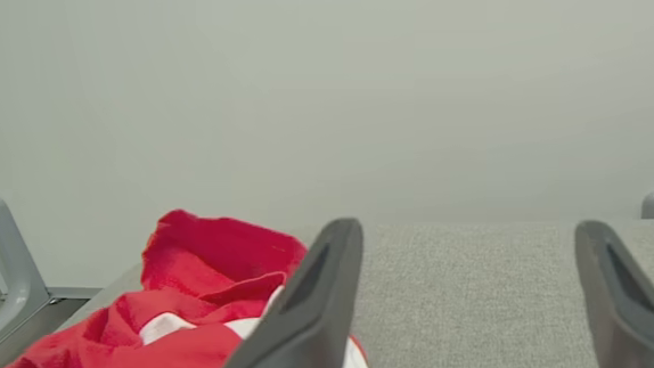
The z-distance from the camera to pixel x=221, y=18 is seventy-three centimetres.
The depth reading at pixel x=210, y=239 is thirty-six centimetres.
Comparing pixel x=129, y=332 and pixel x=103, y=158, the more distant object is pixel x=103, y=158.
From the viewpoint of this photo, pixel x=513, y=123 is sixty-seven centimetres away.
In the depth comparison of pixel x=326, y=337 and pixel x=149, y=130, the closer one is pixel x=326, y=337.
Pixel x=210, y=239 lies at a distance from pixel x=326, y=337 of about twenty-eight centimetres.
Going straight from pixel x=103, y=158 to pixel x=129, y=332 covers sixty-four centimetres.
